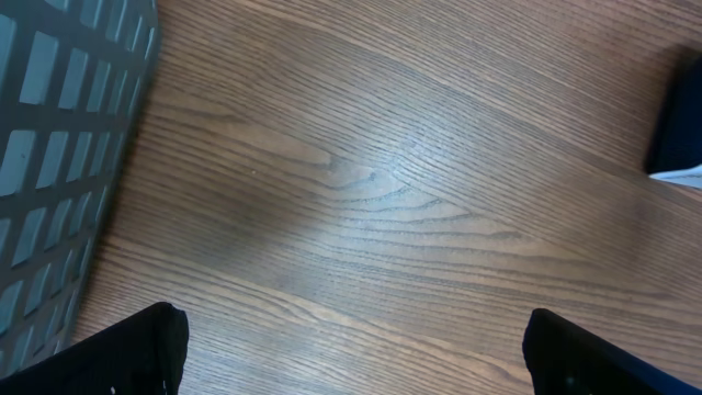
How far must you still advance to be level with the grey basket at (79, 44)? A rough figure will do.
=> 0.09 meters along the approach axis.
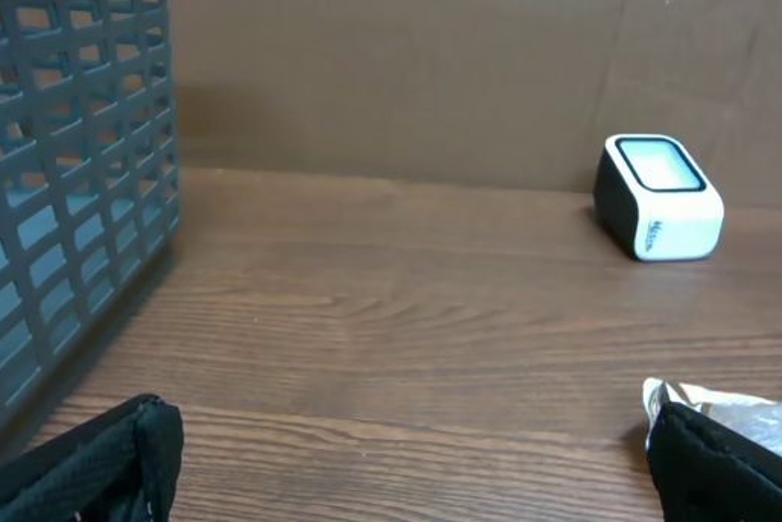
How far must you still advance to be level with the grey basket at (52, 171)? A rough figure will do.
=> 0.17 meters along the approach axis.
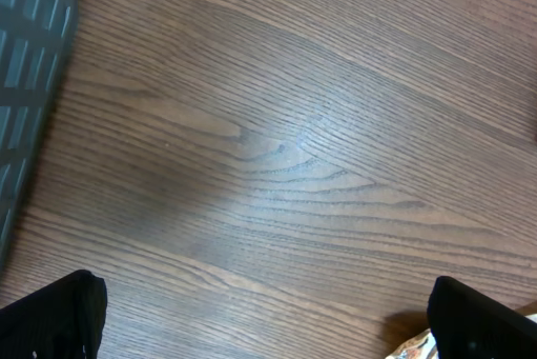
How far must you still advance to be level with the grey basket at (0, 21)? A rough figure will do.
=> 0.09 meters along the approach axis.
